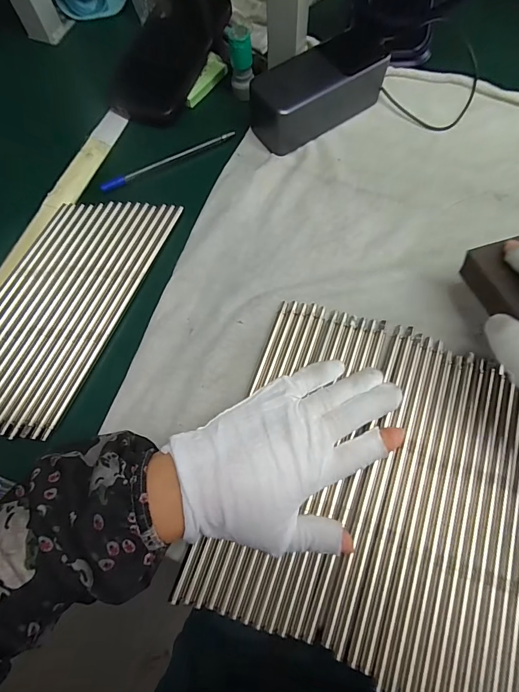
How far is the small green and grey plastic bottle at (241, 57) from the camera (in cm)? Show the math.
Opposite edges: (236, 24), (245, 101)
True span across the line of sight ≈ 7.7 cm
Apparent span = √((245 - 236)² + (101 - 24)²) = 78 px
Focal length ≈ 370 px
Depth = focal length · true span / apparent span = 370 · 7.7 / 78 = 36.5 cm
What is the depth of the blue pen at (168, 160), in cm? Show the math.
Opposite edges: (100, 190), (234, 132)
True span across the line of sight ≈ 14.3 cm
Apparent span = √((234 - 100)² + (190 - 132)²) = 146 px
Depth = focal length · true span / apparent span = 370 · 14.3 / 146 = 36.2 cm
